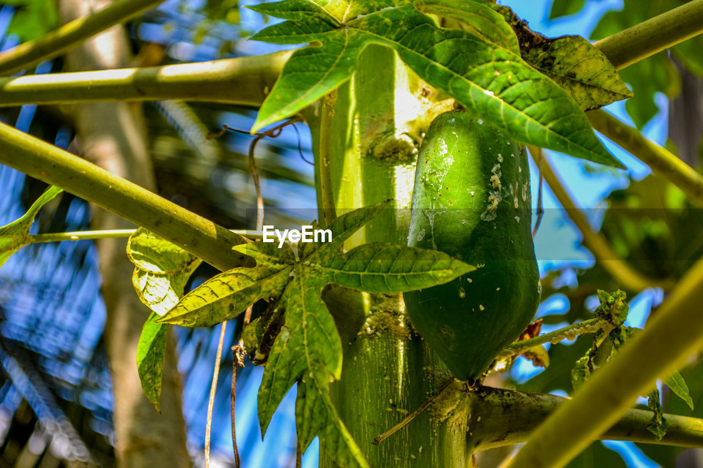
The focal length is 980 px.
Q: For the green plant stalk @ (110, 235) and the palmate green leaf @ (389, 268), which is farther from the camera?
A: Ranking the green plant stalk @ (110, 235) and the palmate green leaf @ (389, 268) by depth, the farther comes out as the green plant stalk.
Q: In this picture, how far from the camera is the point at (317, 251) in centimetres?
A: The point at (317, 251) is at a depth of 69.6 centimeters.
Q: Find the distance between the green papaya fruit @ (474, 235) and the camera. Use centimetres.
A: The distance between the lens and the green papaya fruit @ (474, 235) is 67.4 centimeters.
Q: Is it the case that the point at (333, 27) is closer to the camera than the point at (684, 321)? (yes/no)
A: No.
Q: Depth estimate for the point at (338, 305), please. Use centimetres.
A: The camera is separated from the point at (338, 305) by 72.9 centimeters.
